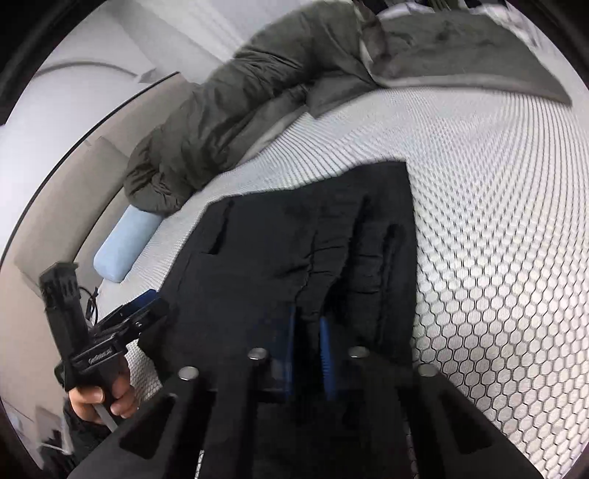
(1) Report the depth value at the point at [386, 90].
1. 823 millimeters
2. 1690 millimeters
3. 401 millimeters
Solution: 3. 401 millimeters
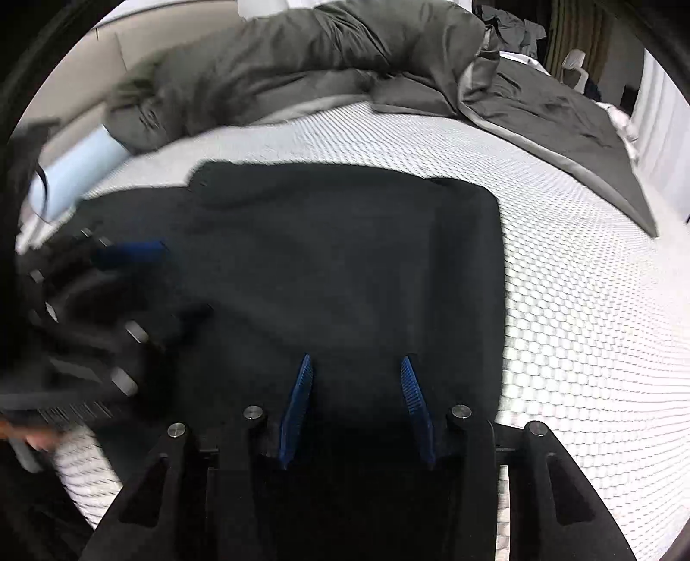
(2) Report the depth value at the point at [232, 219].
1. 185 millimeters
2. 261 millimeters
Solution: 1. 185 millimeters
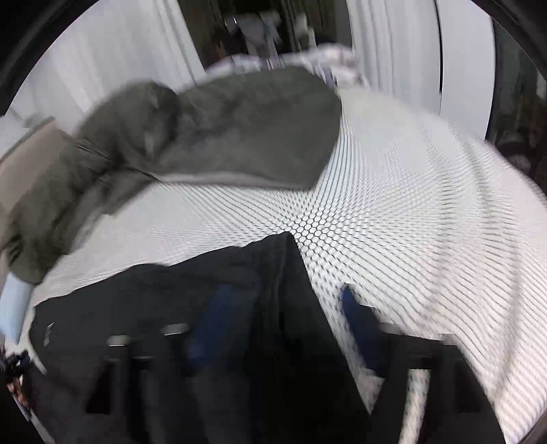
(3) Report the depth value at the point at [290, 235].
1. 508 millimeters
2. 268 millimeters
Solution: 2. 268 millimeters
